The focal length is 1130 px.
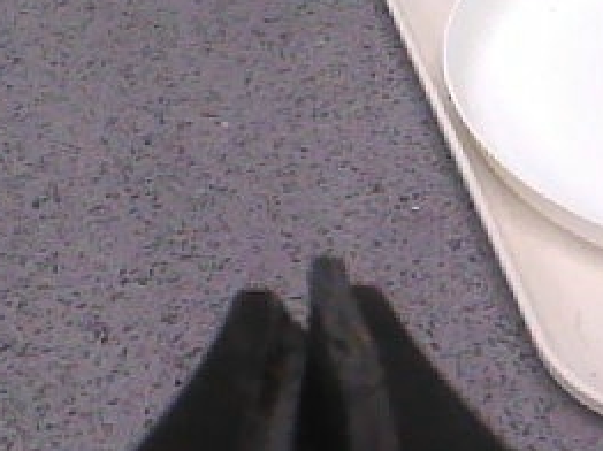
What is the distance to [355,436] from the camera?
3.55 inches

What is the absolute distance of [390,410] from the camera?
9.2 centimetres

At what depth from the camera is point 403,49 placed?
1.385 ft

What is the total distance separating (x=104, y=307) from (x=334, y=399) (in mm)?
257

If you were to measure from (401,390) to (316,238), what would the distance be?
0.265 metres

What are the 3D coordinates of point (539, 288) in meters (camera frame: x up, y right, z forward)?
(-0.018, 0.070, 0.338)

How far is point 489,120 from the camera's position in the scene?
1.258 ft

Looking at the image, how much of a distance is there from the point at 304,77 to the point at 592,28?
109 millimetres

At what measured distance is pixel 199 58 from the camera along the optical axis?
16.84 inches

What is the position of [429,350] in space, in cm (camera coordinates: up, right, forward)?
(-3.5, 3.6, 32.7)

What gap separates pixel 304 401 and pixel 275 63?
323 millimetres

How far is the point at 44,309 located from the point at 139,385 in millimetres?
44

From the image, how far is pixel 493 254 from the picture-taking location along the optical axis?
349mm

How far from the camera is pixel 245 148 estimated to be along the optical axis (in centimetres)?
39.2

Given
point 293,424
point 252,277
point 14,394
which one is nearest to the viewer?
point 293,424

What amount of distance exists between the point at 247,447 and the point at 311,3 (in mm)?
374

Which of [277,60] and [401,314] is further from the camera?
[277,60]

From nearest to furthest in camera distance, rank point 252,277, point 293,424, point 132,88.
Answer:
point 293,424 < point 252,277 < point 132,88

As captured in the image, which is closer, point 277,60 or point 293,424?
point 293,424

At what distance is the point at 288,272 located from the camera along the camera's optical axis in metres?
0.352

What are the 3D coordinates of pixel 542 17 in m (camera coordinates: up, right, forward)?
(0.079, 0.091, 0.422)

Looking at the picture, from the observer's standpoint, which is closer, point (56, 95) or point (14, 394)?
point (14, 394)

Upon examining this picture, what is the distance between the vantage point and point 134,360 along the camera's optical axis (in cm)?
33.4
